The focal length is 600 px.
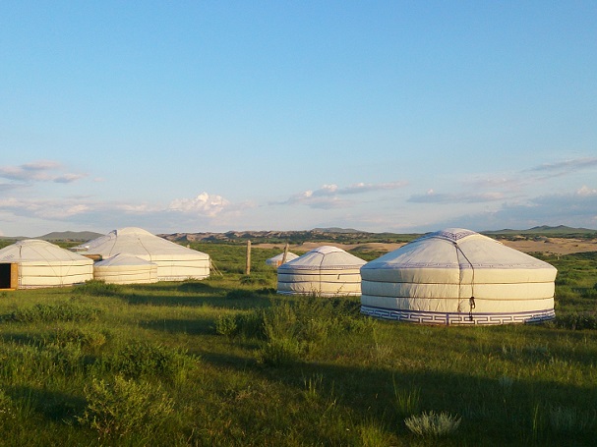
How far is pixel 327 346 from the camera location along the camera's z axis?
8078mm

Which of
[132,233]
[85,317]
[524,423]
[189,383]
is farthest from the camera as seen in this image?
[132,233]

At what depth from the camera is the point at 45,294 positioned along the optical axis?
18663 mm

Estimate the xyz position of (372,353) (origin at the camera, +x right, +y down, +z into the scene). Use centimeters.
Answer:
(93, 163, 752)

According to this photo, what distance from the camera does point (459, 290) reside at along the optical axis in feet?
36.5

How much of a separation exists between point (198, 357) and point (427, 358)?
9.15 feet

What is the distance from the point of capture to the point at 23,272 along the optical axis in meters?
22.1

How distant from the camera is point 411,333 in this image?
9740 millimetres

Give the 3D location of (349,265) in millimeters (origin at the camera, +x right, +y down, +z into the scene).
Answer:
(1571, 1301, 18389)

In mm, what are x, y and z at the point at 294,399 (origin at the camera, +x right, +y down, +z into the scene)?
(-35, 1595, 5426)

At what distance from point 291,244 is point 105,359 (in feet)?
240

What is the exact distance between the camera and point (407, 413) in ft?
16.0

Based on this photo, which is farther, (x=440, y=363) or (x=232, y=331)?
(x=232, y=331)

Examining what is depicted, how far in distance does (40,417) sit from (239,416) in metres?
1.55

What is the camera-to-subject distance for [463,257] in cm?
1162

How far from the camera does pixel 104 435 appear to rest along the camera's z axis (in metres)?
4.30

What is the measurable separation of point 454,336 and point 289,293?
364 inches

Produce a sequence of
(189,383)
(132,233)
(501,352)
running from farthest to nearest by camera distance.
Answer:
1. (132,233)
2. (501,352)
3. (189,383)

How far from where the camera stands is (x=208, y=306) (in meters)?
14.1

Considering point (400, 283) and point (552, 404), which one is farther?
point (400, 283)

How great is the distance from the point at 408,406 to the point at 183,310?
328 inches

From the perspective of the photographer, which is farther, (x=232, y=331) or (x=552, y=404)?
(x=232, y=331)

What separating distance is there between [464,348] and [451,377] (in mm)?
2158
